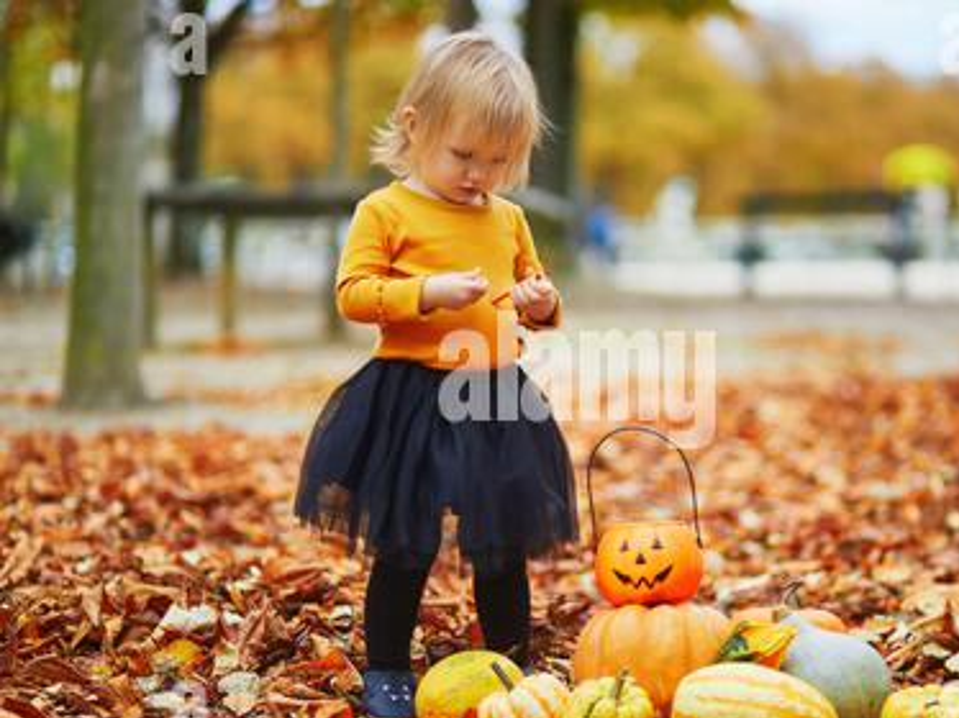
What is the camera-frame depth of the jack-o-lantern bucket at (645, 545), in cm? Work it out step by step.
Opposite edges: (636, 425), (652, 606)
Real span parallel to the image plane ≈ 38.7 cm
Span in the image = √((652 − 636)² + (606 − 425)²) = 182 px
Focal length ≈ 1650 px
Distance from the camera = focal length × real span ÷ span in the image = 1650 × 38.7 ÷ 182 = 350.9 cm
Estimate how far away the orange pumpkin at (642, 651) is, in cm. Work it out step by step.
Opposite edges: (571, 657), (716, 657)
Real span parallel to the image plane ≈ 30.1 cm
Span in the image = 716 − 571 = 145 px
Distance from the camera = focal length × real span ÷ span in the image = 1650 × 30.1 ÷ 145 = 342.5 cm
